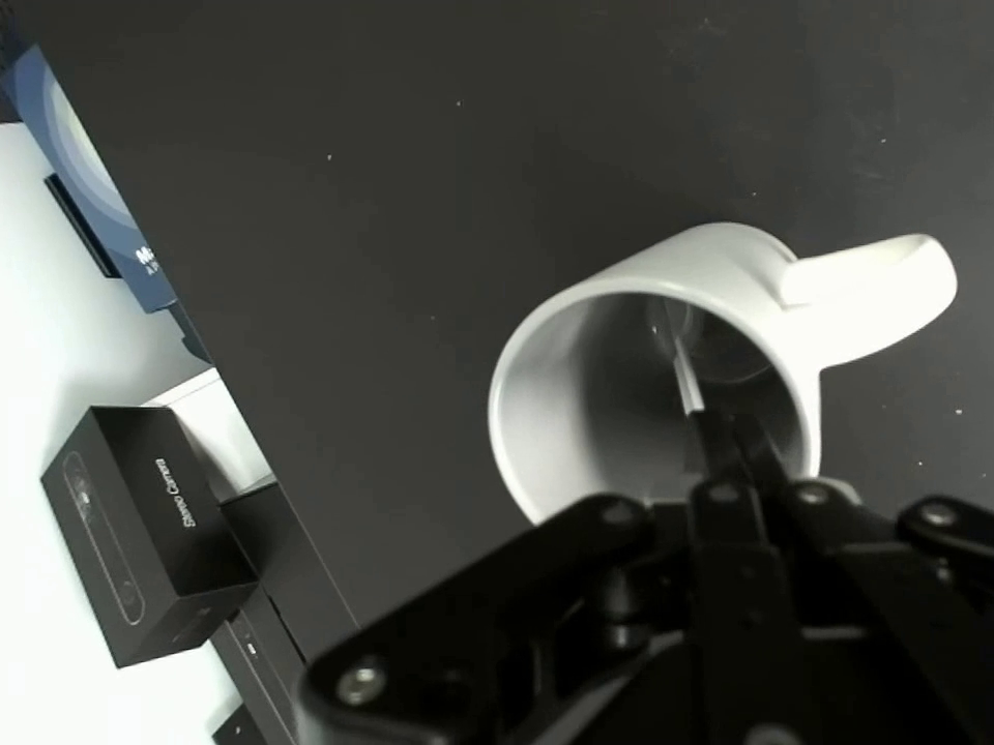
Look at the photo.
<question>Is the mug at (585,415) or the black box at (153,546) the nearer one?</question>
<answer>the mug</answer>
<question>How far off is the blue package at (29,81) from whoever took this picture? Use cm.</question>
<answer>67.4 centimetres</answer>
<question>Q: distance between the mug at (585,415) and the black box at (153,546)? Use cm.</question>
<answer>52.3 centimetres</answer>
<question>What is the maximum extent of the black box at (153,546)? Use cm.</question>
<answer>22.8 centimetres</answer>
